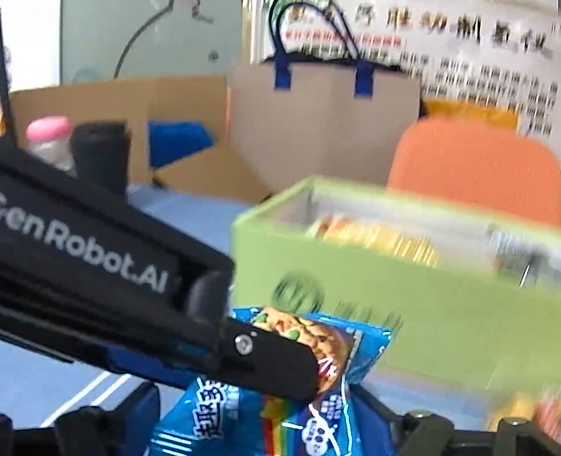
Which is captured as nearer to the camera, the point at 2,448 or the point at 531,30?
the point at 2,448

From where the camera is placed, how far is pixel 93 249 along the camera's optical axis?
0.07 metres

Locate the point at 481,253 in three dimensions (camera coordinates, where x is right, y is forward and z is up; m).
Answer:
(0.194, 0.389, -0.019)

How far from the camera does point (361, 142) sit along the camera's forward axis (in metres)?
0.92

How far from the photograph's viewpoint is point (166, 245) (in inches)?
2.82

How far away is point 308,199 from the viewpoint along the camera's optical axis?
0.43 m

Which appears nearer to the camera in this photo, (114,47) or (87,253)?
(87,253)

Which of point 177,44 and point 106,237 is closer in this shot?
point 106,237

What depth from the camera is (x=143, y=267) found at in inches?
2.75

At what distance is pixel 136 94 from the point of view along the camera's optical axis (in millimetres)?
675

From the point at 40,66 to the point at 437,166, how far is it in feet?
5.33

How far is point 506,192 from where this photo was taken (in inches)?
28.75

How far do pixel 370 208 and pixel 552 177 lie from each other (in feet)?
1.70

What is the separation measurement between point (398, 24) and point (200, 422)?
1.14 meters

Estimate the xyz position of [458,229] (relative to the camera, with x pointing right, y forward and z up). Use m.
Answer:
(0.169, 0.393, 0.002)

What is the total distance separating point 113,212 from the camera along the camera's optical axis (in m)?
0.07

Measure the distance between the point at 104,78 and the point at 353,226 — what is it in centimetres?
142.1
